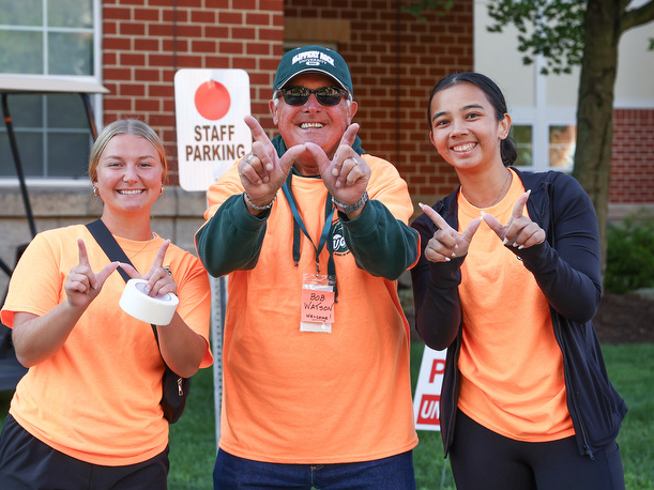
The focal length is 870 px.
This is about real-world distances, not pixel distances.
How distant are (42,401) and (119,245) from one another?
495mm

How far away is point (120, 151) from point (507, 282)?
1.21m

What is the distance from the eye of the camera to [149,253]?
2.60m

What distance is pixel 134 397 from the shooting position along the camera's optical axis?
2444 mm

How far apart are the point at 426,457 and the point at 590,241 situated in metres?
3.12

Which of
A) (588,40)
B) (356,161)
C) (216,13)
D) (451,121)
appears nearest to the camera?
(356,161)

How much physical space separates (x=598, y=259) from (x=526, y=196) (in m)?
0.37

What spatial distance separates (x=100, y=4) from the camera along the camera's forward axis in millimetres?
7966

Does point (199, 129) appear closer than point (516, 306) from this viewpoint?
No

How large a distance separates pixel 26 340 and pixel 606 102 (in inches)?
355

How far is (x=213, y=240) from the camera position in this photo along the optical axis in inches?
91.1

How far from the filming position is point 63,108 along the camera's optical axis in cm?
818

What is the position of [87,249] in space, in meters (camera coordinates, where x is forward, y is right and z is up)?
(2.51, -0.69, -0.01)

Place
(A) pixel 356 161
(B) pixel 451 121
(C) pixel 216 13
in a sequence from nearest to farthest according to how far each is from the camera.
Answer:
(A) pixel 356 161
(B) pixel 451 121
(C) pixel 216 13

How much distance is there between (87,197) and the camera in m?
7.90

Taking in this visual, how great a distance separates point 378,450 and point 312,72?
111 cm

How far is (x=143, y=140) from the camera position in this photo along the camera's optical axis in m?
2.65

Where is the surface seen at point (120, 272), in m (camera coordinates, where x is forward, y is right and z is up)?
(2.49, -0.59, -0.08)

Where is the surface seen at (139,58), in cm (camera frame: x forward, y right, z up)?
(792, -171, 170)

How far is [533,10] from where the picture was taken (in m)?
10.6

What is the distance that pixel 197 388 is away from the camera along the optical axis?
7.02 meters

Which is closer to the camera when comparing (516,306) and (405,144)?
(516,306)

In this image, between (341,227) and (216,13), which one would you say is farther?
(216,13)
